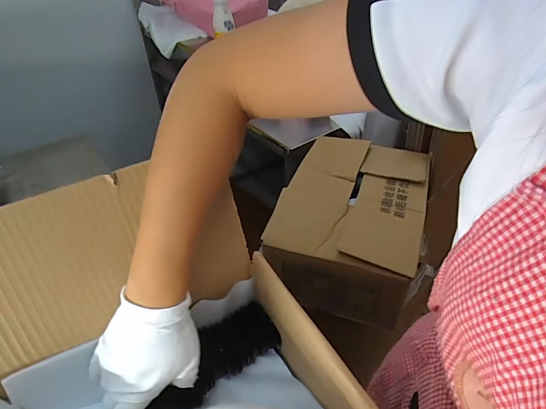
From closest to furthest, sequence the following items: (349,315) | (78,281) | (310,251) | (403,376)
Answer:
(78,281) < (403,376) < (310,251) < (349,315)

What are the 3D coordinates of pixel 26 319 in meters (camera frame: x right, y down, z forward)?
(-0.219, 0.102, 0.329)

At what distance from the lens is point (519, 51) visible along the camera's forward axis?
7.02 inches

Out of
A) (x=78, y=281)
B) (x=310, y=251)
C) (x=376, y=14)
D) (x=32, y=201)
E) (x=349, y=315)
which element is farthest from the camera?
(x=349, y=315)

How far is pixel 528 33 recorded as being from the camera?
175 millimetres

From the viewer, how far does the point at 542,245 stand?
18.3cm

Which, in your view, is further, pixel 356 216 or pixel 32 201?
pixel 356 216

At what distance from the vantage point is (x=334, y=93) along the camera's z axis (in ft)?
0.907

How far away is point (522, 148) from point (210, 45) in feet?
0.816

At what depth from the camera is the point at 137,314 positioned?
1.034 feet

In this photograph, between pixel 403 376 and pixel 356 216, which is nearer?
pixel 403 376

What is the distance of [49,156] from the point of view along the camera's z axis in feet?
3.090

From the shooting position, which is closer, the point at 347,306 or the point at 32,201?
the point at 32,201

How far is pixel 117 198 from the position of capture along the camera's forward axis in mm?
349

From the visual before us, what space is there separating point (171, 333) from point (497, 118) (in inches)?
11.45

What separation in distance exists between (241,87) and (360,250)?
453mm

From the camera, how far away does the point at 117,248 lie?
0.361m

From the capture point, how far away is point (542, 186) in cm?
18.1

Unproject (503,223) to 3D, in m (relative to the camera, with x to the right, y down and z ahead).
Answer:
(0.127, 0.010, 0.205)

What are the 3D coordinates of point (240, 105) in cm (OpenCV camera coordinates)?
(-2.7, -8.3, 31.2)

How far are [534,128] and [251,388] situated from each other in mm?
373

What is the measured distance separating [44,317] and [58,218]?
9.3 centimetres

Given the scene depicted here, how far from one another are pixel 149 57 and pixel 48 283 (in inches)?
53.44
